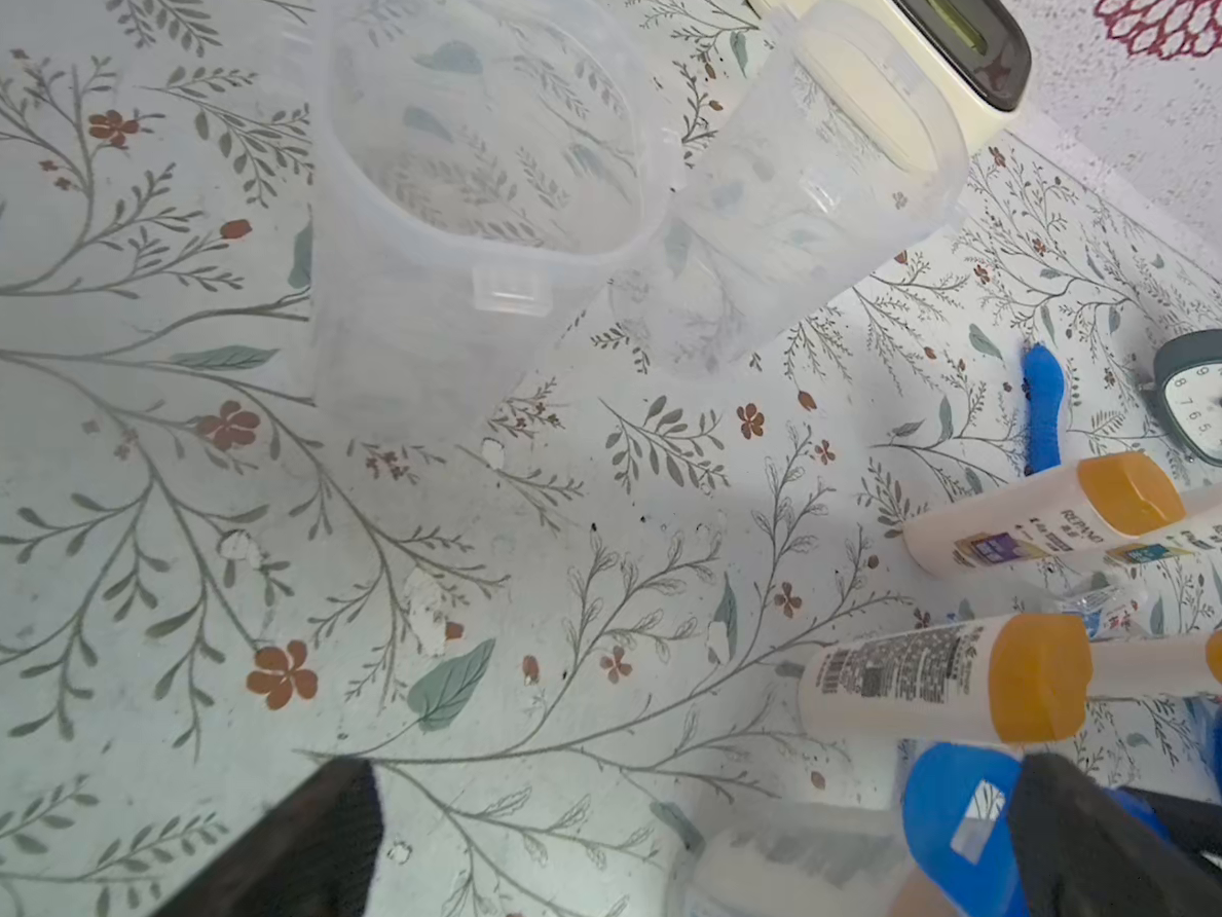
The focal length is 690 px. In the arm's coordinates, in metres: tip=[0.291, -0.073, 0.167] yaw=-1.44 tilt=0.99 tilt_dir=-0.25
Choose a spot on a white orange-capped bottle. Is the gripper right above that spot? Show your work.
White orange-capped bottle: at (1086, 506)
Going straight down, the gripper lands at: (465, 756)
Offset right in the picture ≈ 0.220 m
Offset up in the picture ≈ 0.088 m
Picture right, in the arm's axes = (cos(yaw), sin(yaw)) = (cos(-1.44), sin(-1.44)) = (0.130, -0.991)
Picture up, in the arm's axes = (-sin(yaw), cos(yaw)) = (0.991, 0.130)
Move = offset right · picture right + offset up · picture up = 0.220 · (0.130, -0.991) + 0.088 · (0.991, 0.130) = (0.116, -0.207) m
Goal = tip + move = (0.291, -0.073) + (0.116, -0.207) = (0.407, -0.280) m
Length of the move = √(0.116² + (-0.207)²) = 0.237 m
Lined up (within 0.02 m)? 0.237 ≥ 0.02, so no
